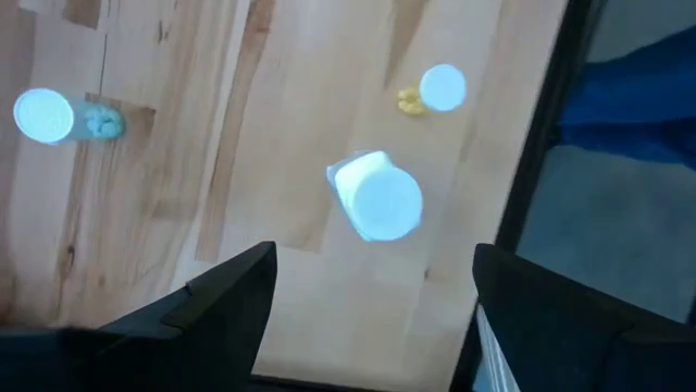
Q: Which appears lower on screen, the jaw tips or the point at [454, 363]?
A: The point at [454, 363]
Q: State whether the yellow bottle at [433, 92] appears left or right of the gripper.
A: Right
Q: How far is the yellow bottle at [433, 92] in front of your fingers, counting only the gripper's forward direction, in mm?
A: 109 millimeters
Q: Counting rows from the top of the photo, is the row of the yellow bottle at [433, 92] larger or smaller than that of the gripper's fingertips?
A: Smaller
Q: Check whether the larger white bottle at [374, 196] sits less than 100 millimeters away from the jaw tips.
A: Yes
